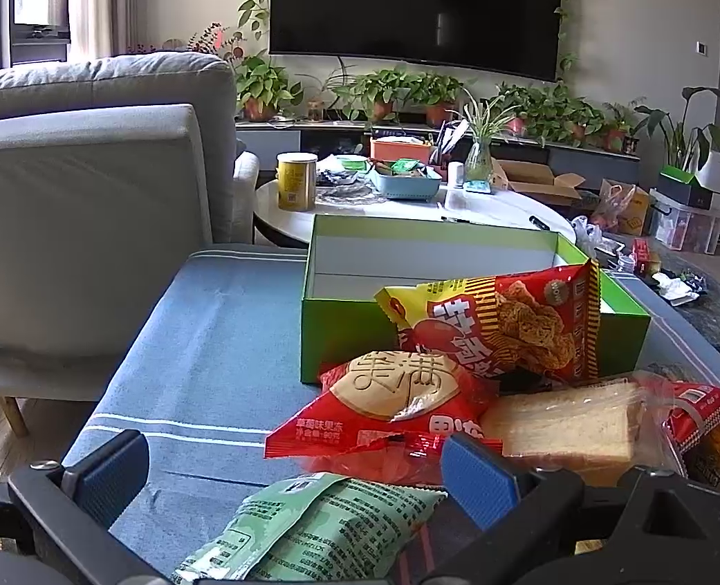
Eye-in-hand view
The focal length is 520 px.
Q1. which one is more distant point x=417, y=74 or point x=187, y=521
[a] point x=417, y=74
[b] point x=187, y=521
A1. [a]

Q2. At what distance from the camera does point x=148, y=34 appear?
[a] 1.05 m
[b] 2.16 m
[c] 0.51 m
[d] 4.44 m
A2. [b]

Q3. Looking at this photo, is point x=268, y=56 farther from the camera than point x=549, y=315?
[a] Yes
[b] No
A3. [a]

